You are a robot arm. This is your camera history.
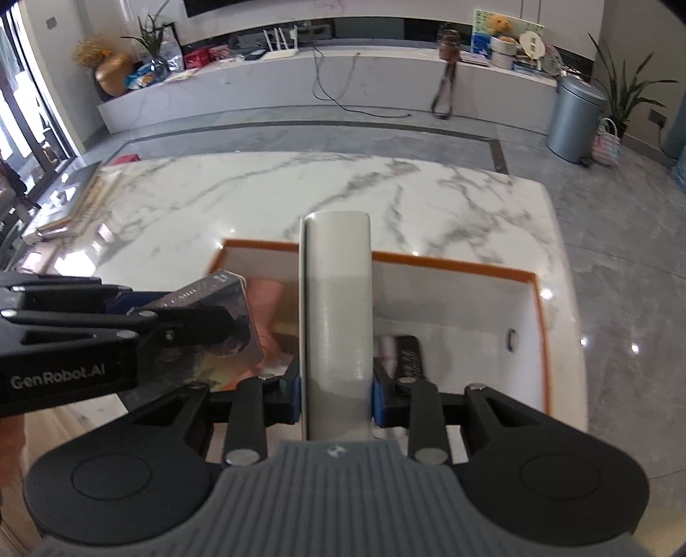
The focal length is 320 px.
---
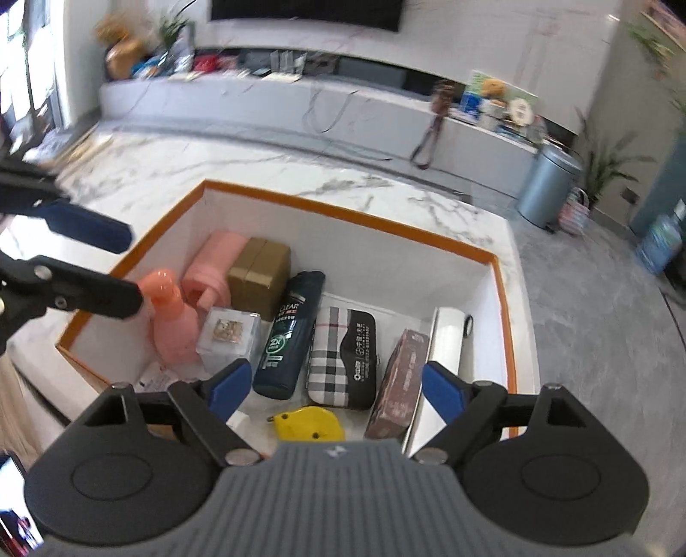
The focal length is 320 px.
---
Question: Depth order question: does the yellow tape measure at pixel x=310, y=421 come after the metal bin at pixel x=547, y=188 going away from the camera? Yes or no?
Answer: No.

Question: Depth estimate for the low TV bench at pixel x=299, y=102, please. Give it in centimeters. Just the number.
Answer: 159.3

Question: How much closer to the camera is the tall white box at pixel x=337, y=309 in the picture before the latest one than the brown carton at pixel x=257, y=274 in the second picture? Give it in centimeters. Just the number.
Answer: 17.7

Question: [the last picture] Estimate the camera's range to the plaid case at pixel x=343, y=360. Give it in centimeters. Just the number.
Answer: 29.5

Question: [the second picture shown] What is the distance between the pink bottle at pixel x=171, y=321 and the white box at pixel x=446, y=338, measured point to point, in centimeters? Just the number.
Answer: 24.4

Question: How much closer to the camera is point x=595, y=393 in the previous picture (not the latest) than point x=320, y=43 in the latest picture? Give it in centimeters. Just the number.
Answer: 88.5

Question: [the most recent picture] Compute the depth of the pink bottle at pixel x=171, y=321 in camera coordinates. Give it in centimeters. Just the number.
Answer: 25.0

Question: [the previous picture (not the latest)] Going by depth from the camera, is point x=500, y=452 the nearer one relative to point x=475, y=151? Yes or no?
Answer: Yes.

